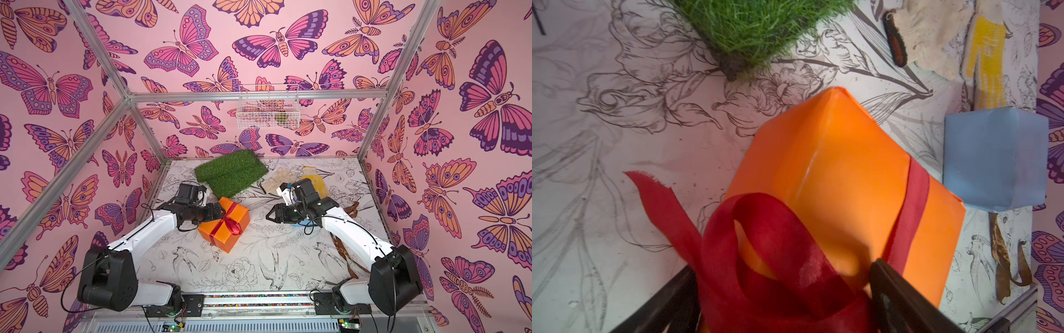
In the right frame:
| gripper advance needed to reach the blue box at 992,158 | 17.5 cm. |
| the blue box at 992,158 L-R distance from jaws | Right 28.8 cm. |
